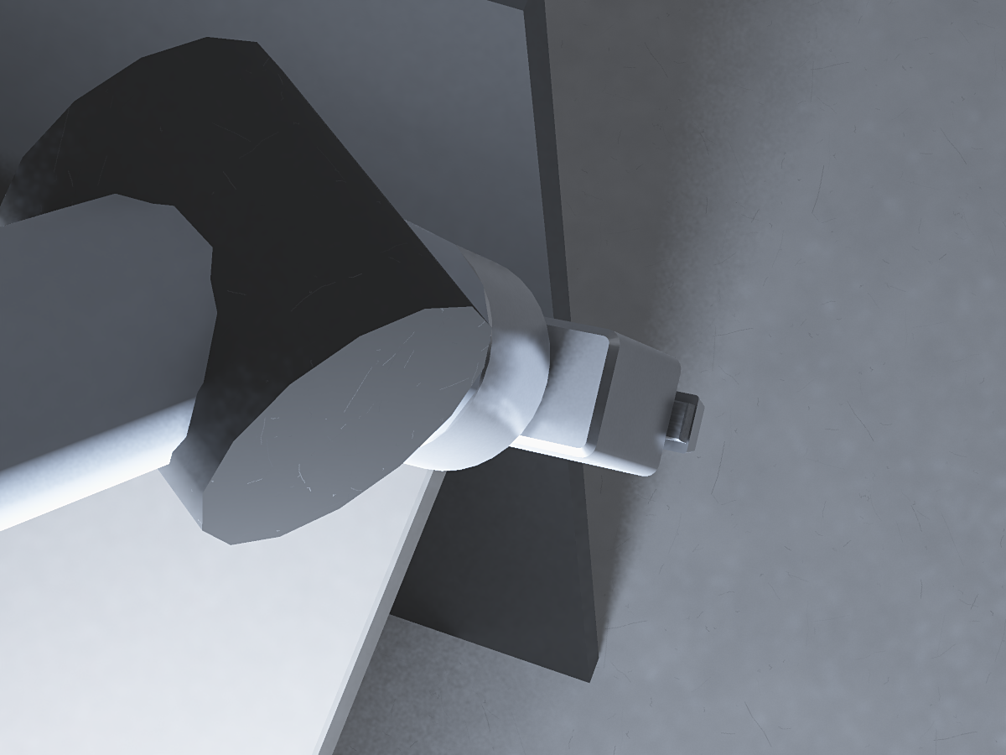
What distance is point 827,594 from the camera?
172.8 centimetres

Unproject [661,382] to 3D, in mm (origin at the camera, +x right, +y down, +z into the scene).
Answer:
(45, 2, 672)

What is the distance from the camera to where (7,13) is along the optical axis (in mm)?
1035

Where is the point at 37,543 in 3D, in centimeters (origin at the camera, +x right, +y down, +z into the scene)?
(-20.1, 7.1, 101.1)

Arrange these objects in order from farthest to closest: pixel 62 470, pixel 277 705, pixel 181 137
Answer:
1. pixel 277 705
2. pixel 181 137
3. pixel 62 470

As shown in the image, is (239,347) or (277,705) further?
(277,705)

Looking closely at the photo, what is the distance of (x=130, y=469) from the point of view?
0.519 m

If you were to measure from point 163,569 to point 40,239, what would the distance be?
20.15 inches

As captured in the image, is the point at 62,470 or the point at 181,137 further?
the point at 181,137

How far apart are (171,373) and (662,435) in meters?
0.208

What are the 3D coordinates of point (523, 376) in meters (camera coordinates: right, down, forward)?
(0.006, 0.000, 0.631)

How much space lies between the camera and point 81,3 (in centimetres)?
99.9

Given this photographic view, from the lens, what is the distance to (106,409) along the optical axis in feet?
1.634

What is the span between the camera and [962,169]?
1858mm

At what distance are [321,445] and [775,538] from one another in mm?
1233

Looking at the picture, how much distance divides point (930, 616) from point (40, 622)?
2.904ft

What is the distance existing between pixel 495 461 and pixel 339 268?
2.710 feet

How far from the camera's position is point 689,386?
1800 mm

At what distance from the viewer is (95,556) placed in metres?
1.007

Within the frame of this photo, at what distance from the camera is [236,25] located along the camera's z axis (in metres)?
0.965

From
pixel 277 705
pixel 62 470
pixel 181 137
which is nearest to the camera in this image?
pixel 62 470

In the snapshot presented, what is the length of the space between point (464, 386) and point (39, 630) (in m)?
0.476

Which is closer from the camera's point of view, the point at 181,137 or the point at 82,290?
the point at 82,290
